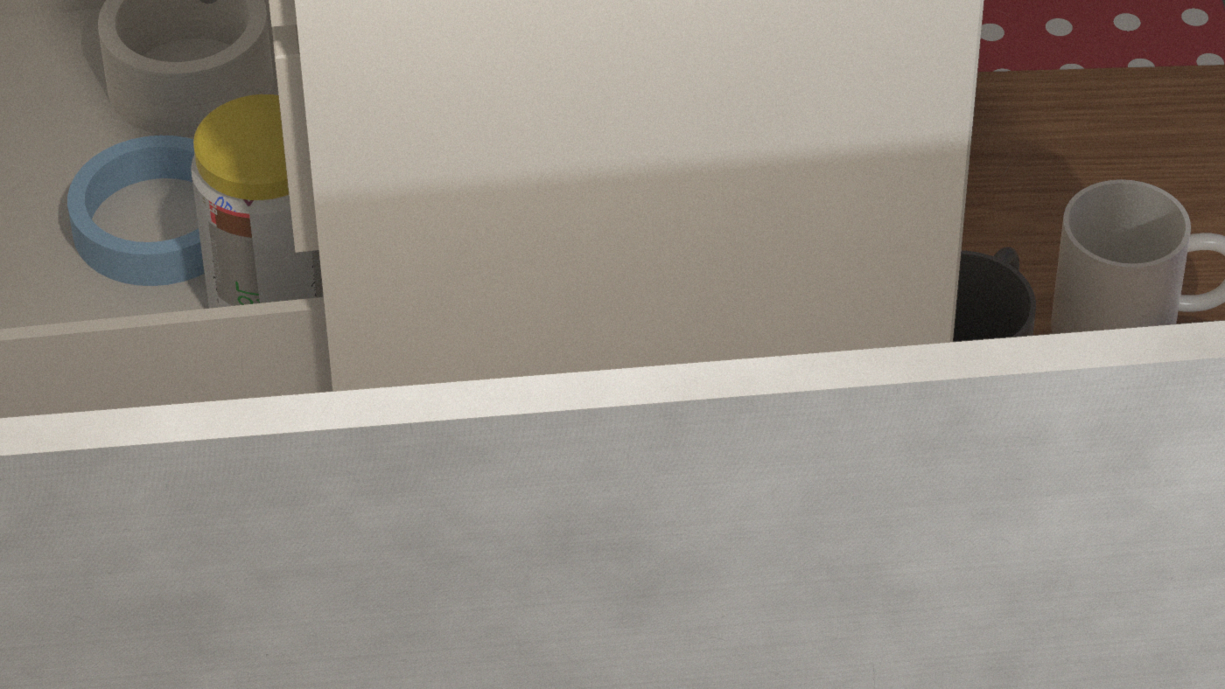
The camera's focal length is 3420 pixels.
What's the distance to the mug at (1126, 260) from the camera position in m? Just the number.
2.05

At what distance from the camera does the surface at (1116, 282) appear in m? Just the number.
1.97

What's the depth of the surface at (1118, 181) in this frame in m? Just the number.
2.01

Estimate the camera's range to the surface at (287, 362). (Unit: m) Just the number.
1.72

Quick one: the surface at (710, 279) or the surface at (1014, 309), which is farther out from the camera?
surface at (1014, 309)

